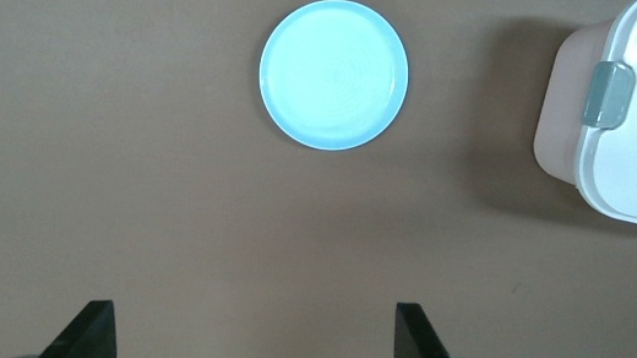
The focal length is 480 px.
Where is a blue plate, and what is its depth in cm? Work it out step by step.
Location: (333, 70)
Opposite edges: (334, 0), (334, 150)
Size in pixels = 150 - 0 = 150 px
Real size ≈ 18.6 cm
Distance from the camera = focal length * real size / size in pixels = 480 * 18.6 / 150 = 59.5 cm
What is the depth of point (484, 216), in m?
0.64
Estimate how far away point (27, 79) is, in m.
0.60
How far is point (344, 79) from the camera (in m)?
0.60
